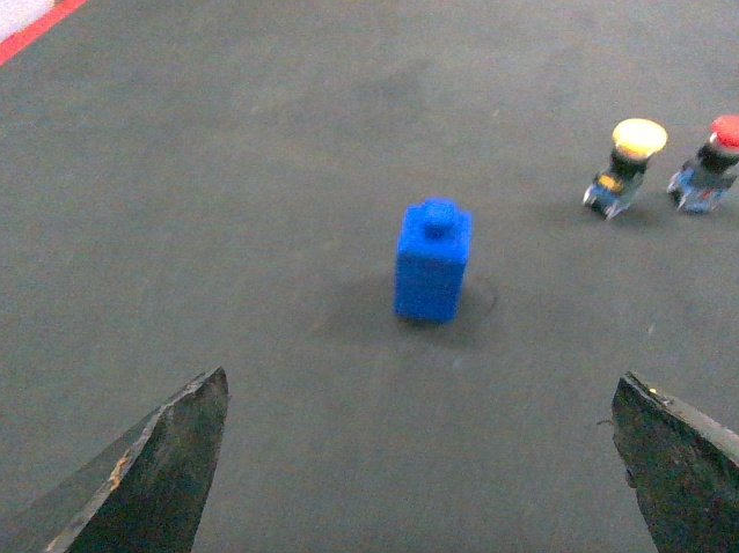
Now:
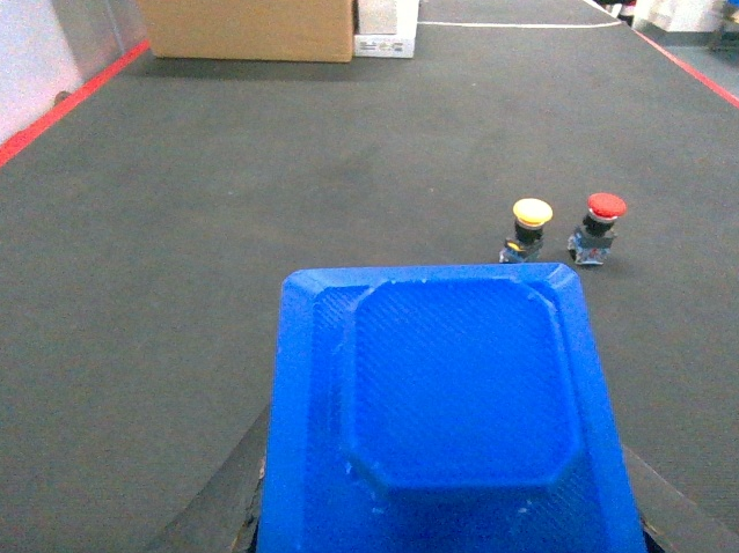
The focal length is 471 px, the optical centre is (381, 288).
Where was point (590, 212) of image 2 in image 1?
[709, 141]
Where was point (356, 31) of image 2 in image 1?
out of view
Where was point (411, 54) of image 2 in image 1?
out of view
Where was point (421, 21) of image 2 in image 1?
out of view
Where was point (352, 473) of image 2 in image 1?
moved
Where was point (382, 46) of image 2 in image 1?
out of view
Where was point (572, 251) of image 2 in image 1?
[676, 193]
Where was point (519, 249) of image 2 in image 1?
[614, 186]
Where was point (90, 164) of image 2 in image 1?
[95, 72]
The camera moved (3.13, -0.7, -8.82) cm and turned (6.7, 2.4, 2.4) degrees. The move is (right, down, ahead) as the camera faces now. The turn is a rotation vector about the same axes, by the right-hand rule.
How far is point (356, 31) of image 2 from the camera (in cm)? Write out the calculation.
In image 1: out of view, so can't triangulate
Estimated depth ≈ 106.5 cm
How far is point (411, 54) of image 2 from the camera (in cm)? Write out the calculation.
In image 1: out of view, so can't triangulate
Estimated depth ≈ 108.5 cm
